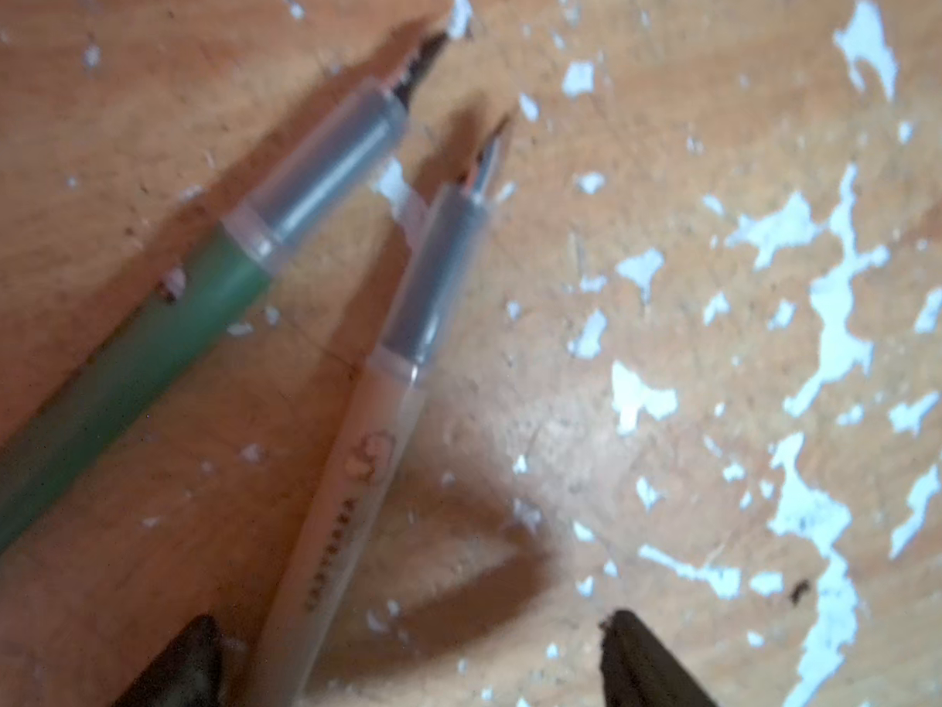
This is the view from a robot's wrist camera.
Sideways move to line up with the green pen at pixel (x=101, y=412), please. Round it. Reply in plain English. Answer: It's 5cm to the left.
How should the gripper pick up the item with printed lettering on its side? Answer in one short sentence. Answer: Grip it gently around the barrel and keep clear of the pointed tip.
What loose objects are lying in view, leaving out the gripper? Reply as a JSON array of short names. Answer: ["green pen", "tan pen"]
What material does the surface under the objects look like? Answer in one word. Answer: Wood
